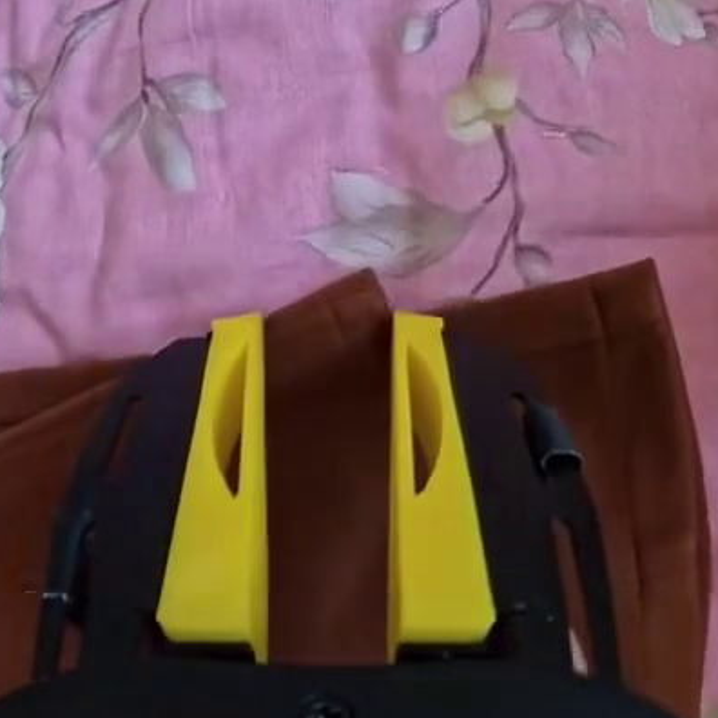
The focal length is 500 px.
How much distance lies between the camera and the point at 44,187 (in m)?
0.170

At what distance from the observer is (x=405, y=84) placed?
0.142m

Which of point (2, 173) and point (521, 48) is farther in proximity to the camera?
point (2, 173)

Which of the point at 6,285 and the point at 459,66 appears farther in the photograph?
the point at 6,285

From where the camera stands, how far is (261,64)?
0.484ft

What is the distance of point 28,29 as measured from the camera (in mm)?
166

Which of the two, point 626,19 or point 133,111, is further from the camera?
point 133,111

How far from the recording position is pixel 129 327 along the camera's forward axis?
0.537ft

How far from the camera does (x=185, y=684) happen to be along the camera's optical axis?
4.9cm

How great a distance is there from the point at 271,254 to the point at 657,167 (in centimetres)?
12.3

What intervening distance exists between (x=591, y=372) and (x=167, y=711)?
0.419ft

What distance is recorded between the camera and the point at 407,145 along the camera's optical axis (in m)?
0.144

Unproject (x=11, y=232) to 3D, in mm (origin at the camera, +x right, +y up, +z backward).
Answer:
(-145, 51, -175)

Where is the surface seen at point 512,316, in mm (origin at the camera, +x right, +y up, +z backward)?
(43, 12, -138)

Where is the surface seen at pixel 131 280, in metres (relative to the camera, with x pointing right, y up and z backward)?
(-0.079, 0.027, -0.163)

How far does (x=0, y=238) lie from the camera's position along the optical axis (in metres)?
0.177

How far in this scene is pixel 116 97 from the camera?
0.159 m

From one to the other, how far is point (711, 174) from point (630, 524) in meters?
0.108

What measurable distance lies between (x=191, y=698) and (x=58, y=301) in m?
0.167

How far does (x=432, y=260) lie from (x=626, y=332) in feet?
0.195

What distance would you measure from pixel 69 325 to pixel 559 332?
16.8 centimetres
